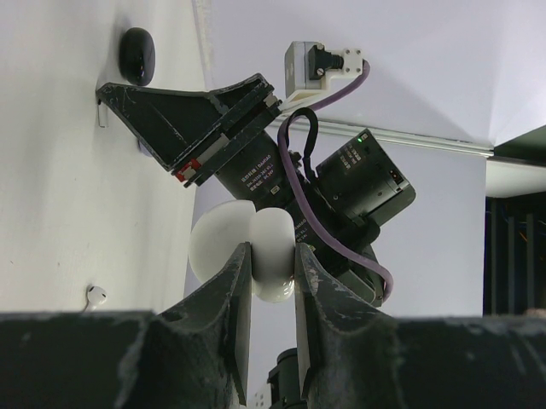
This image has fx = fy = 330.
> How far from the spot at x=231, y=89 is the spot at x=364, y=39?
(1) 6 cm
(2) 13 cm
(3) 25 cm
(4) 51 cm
(4)
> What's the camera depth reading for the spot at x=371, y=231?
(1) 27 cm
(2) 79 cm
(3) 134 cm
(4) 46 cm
(1)
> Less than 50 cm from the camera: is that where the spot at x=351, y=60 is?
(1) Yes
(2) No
(1)
